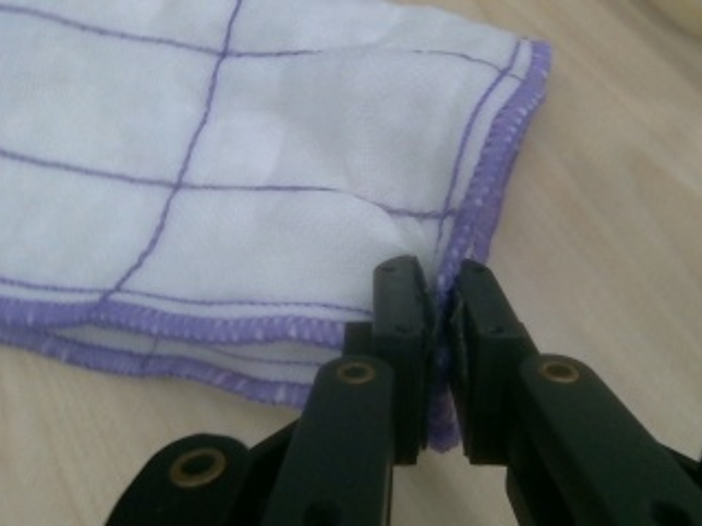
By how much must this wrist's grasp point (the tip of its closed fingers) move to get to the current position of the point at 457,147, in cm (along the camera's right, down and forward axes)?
(1.0, -3.5, 0.6)

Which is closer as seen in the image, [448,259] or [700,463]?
[700,463]

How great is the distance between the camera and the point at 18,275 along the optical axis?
0.369 feet

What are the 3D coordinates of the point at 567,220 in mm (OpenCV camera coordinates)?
(64, -13, 136)

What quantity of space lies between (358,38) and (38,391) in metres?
0.137

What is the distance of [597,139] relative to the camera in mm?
144

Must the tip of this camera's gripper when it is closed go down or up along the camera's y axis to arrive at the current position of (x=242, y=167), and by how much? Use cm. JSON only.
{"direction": "up", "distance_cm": 3.1}

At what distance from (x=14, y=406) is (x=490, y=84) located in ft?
0.505

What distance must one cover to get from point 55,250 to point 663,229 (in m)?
0.161

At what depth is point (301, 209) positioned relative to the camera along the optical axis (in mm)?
115

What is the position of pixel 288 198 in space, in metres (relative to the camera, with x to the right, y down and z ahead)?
(-0.015, -0.016, 0.118)

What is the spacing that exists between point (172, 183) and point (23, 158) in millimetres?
43

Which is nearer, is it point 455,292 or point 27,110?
point 455,292

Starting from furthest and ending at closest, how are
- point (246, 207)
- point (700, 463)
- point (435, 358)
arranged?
1. point (246, 207)
2. point (435, 358)
3. point (700, 463)

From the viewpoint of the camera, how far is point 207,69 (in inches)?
5.69

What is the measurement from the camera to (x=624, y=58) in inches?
5.99

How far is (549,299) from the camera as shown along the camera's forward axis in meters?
0.130

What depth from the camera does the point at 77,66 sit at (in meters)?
0.147

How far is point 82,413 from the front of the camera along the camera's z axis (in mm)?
131

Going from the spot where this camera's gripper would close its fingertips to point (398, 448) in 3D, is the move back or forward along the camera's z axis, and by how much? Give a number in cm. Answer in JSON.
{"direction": "back", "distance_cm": 3.6}

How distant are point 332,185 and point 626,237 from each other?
0.086 meters

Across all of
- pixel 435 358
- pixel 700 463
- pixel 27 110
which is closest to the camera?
pixel 700 463

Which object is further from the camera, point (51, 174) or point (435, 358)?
point (51, 174)

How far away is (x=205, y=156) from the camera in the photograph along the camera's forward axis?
0.422 feet

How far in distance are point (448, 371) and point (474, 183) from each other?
0.154 feet

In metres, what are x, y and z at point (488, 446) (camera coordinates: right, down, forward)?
(0.022, 0.029, 0.075)

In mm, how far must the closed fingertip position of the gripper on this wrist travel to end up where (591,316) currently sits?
53
